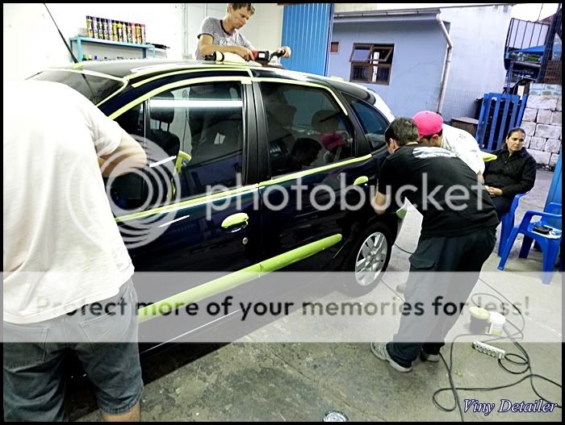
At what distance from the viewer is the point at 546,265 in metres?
3.49

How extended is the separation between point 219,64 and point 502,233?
3.32m

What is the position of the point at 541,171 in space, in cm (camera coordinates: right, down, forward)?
(550, -87, 807)

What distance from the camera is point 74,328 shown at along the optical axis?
112 cm

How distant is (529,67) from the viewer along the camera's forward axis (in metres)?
13.5

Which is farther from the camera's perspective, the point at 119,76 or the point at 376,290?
the point at 376,290

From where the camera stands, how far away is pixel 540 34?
14.4m

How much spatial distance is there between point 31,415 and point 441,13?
1179 centimetres

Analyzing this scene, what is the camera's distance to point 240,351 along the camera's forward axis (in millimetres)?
2340

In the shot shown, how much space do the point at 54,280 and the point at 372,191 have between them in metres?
2.18

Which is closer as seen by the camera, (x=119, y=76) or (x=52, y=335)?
(x=52, y=335)

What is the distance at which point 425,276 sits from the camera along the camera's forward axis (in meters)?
2.10

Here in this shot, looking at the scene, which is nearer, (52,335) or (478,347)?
(52,335)

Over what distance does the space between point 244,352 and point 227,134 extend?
131 centimetres

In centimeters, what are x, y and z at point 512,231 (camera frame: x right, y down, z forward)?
(223, 18, 370)

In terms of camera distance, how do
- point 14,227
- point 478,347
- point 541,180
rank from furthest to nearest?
point 541,180, point 478,347, point 14,227

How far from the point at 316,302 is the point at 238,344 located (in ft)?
2.56

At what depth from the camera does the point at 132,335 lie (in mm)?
1290

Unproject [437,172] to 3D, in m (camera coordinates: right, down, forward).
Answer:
(0.84, -0.21, 2.06)

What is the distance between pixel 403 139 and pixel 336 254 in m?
0.91

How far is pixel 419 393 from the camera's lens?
2141 mm

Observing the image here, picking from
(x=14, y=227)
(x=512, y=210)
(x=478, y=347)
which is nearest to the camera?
(x=14, y=227)

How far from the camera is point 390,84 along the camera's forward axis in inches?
459
